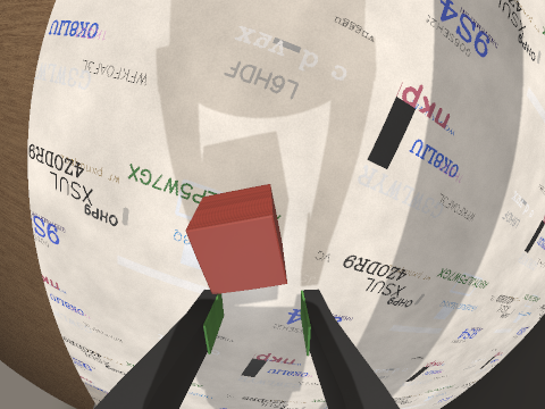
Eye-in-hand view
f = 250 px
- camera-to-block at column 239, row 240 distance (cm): 9.5
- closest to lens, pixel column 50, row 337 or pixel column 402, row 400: pixel column 402, row 400
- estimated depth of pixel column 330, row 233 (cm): 13.5
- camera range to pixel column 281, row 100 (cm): 10.6
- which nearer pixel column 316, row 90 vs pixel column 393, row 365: pixel column 316, row 90
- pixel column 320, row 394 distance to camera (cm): 22.7
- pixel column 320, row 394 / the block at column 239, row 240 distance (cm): 24.9
